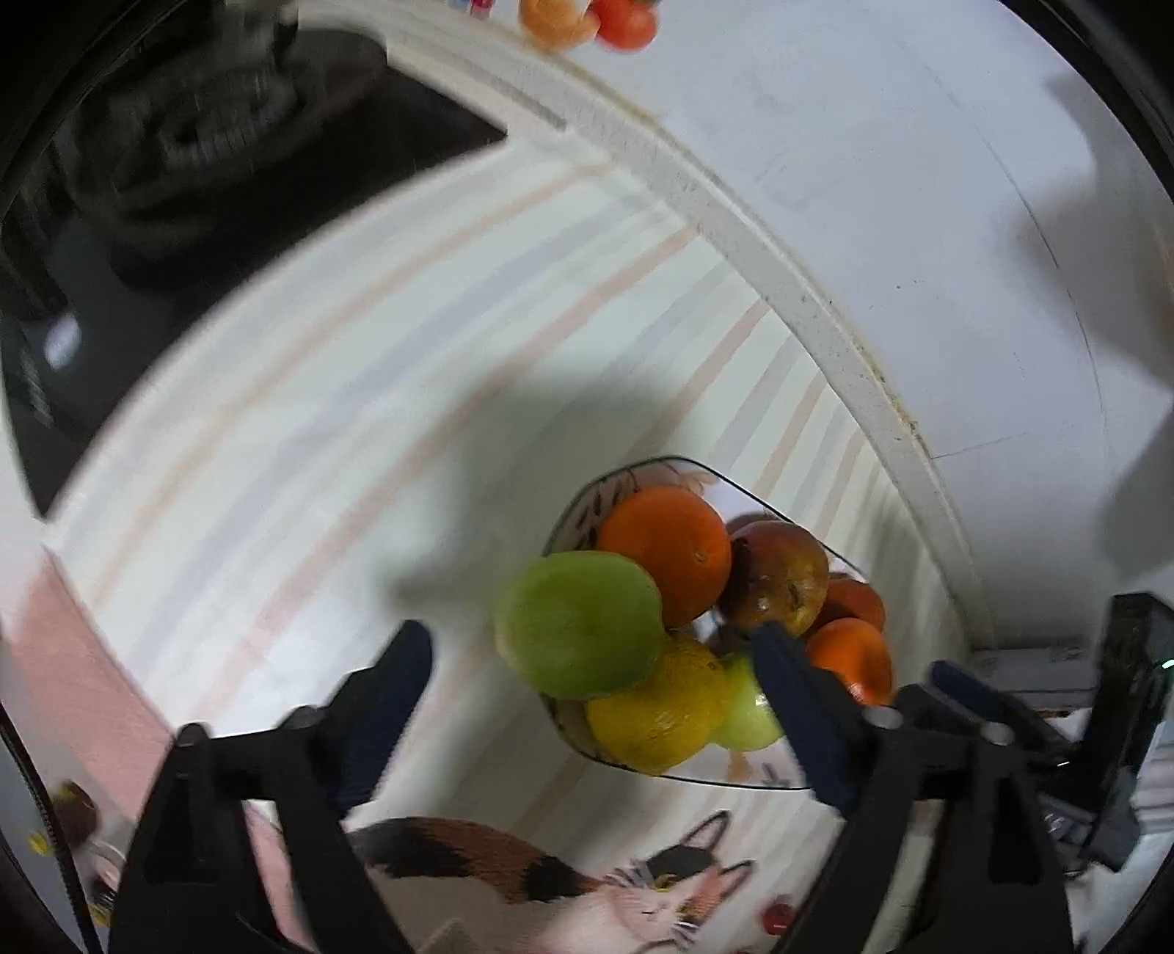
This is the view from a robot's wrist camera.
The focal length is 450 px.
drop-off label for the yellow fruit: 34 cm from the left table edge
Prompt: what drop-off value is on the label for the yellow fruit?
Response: The label says 34 cm from the left table edge.

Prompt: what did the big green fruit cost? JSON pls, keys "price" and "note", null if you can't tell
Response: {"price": null, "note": "can't tell the price from a photo"}

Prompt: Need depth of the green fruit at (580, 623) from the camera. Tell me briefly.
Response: Somewhere near 13.6 centimetres.

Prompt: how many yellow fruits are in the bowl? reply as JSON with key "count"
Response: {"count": 1}

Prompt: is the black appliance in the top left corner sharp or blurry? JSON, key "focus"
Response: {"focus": "blurry"}

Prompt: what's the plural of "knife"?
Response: The plural of "knife" is "knives".

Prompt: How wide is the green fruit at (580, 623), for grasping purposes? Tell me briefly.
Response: Approximately 5.8 centimetres.

